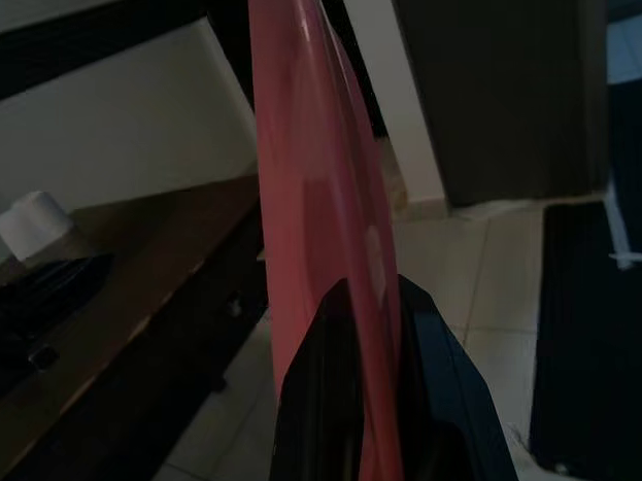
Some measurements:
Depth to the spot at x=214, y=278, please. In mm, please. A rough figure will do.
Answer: 533
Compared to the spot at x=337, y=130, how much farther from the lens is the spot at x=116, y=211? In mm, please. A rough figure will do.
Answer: 780
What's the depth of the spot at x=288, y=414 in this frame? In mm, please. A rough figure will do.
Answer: 67
